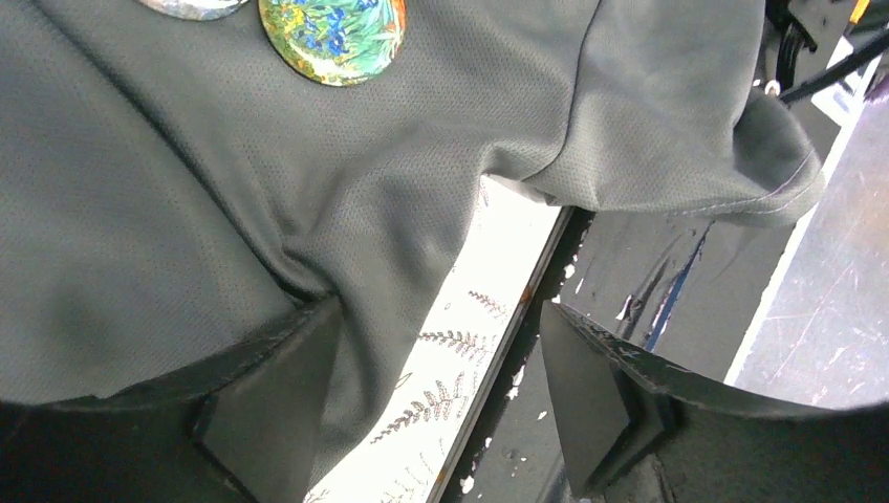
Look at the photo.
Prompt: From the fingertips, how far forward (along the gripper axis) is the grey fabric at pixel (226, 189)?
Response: 2.2 cm

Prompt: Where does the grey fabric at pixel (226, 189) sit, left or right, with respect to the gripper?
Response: left

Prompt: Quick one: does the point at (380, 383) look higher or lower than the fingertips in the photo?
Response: lower

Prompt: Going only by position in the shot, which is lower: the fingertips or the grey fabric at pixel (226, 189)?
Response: the fingertips

